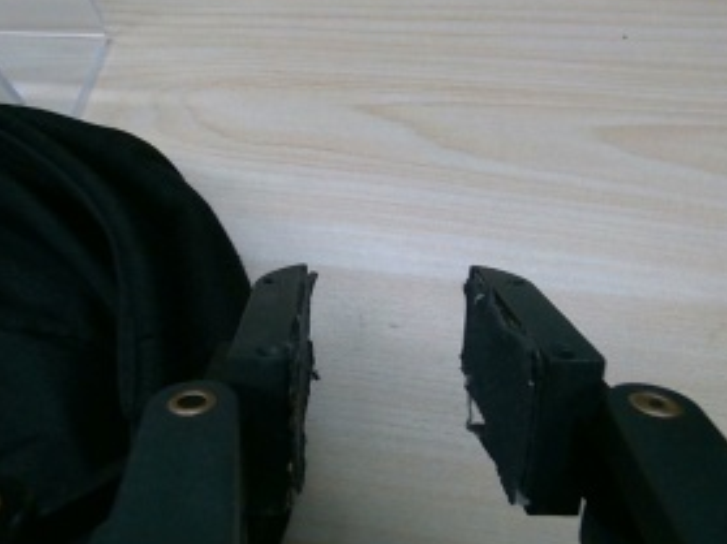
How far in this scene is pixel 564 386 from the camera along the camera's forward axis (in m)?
0.073

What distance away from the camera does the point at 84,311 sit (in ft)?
0.450

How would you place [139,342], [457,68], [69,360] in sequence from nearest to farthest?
[139,342], [69,360], [457,68]

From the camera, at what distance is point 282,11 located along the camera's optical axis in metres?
0.246

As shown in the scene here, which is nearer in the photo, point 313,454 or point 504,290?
point 504,290

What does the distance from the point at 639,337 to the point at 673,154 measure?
0.073 meters

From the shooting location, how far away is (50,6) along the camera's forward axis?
246 millimetres

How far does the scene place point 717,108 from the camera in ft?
0.698

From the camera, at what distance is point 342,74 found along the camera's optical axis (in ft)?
0.748

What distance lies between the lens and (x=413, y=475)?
158 mm

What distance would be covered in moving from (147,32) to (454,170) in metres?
0.151

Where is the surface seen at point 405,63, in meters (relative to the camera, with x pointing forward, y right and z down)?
(0.229, 0.017, -0.084)

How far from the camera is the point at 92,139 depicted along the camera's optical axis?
0.147 m

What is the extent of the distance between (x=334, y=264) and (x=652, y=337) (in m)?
0.100

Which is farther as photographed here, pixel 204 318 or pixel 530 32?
pixel 530 32

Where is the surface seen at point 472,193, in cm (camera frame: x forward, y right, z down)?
(19.9, 3.8, -2.7)

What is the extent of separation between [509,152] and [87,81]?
0.175 meters

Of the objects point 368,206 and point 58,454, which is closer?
point 58,454

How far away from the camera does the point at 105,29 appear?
246mm

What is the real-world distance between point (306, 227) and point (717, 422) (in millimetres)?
136

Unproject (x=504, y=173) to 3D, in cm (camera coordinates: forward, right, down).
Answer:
(20.3, 4.9, -3.5)

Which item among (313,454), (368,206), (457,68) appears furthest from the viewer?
(457,68)

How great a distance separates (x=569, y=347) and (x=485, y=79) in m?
0.172
